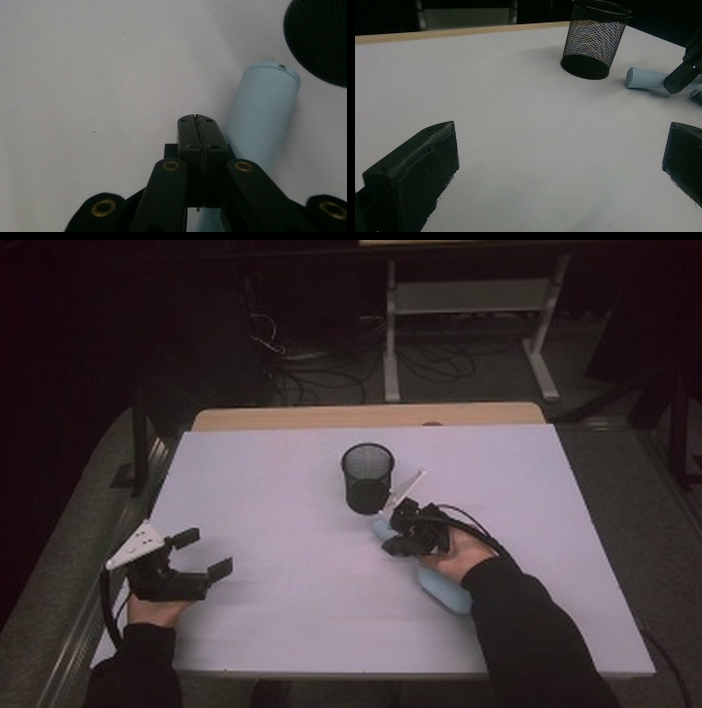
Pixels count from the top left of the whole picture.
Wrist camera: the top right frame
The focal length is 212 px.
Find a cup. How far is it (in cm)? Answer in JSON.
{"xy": [594, 40], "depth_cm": 29.7}
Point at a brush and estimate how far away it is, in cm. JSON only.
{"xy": [647, 78], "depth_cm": 31.1}
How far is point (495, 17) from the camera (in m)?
1.753
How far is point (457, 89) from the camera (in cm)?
25.7
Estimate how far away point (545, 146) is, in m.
0.205
